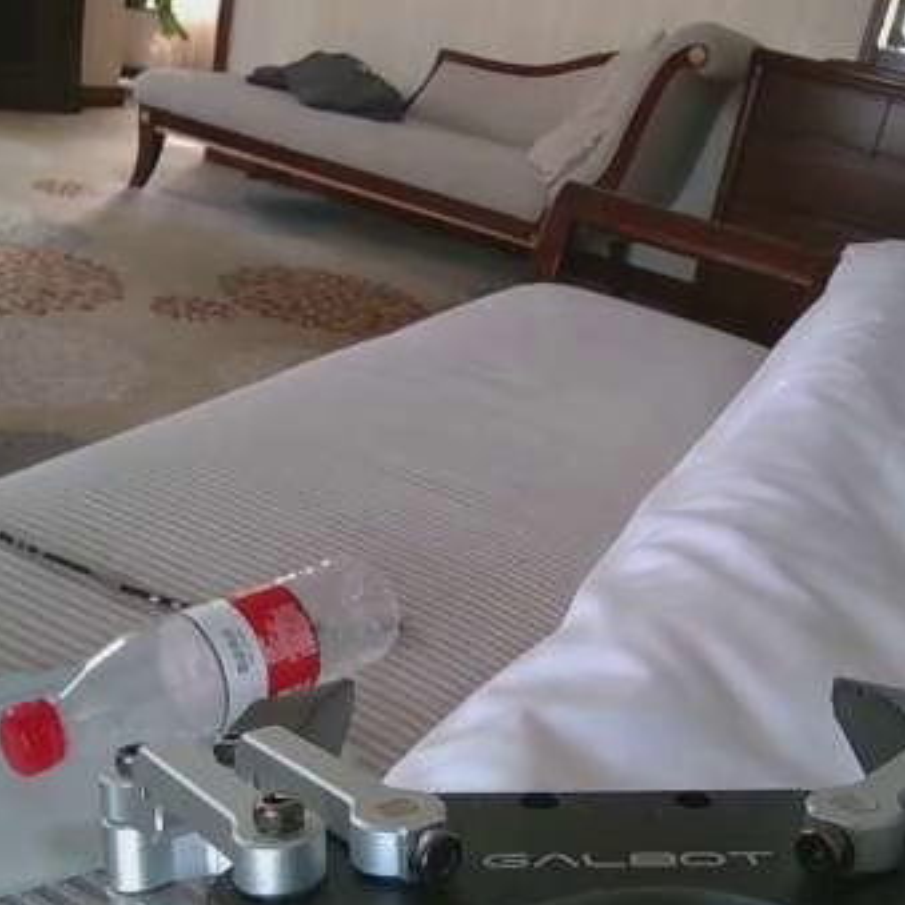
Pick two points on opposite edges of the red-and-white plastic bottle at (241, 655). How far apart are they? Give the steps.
True span ~ 21.7 cm
Edges: (1, 751), (390, 596)
Span in the image = sqrt((390 - 1)**2 + (751 - 596)**2) = 419 px
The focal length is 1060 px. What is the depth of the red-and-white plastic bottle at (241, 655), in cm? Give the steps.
Depth = focal length * true span / span in the image = 1060 * 21.7 / 419 = 54.9 cm
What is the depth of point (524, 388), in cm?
117.0
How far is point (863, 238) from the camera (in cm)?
295.8
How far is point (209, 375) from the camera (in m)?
2.163
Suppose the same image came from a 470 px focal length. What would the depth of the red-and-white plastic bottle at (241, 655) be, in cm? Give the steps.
Depth = focal length * true span / span in the image = 470 * 21.7 / 419 = 24.3 cm
